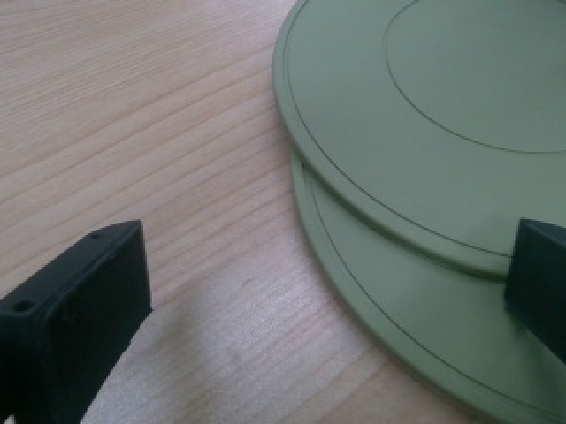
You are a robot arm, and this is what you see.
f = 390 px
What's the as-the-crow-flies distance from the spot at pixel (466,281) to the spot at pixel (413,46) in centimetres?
8.9 cm

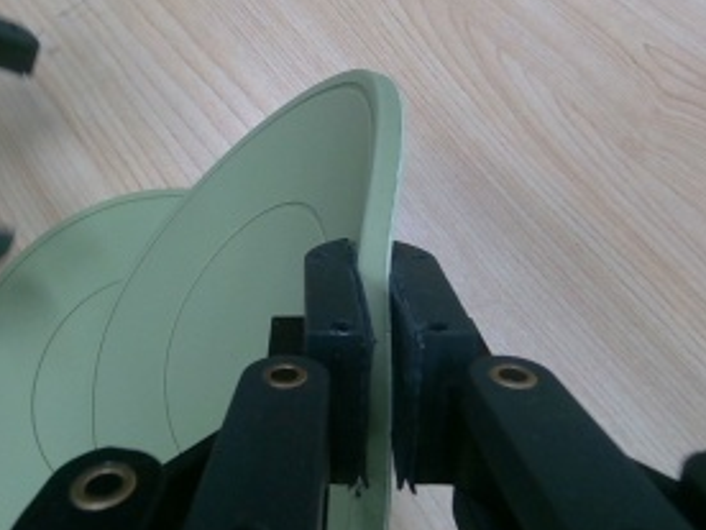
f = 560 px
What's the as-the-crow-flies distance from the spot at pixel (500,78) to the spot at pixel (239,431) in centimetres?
22.5 cm

